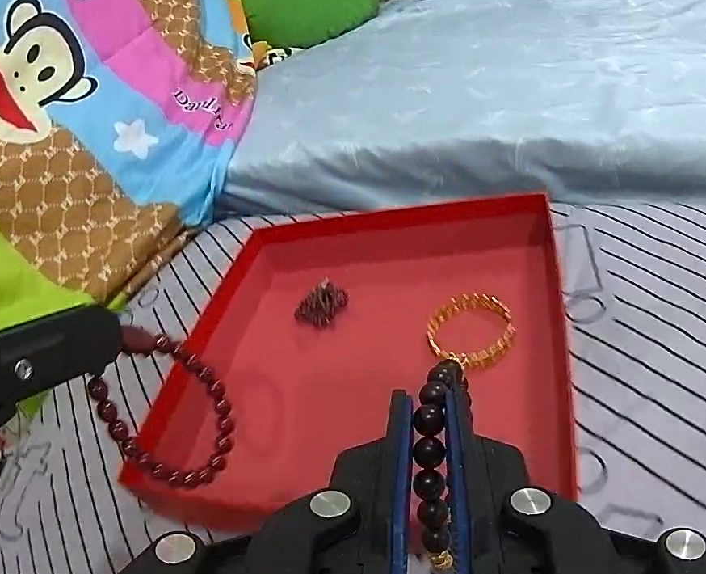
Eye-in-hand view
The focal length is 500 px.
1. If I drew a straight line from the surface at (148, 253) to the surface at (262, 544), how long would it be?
0.502 m.
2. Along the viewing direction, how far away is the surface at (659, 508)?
0.190 m.
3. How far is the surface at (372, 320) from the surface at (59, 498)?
0.286 m.
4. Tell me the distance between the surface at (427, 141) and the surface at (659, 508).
0.391 m.
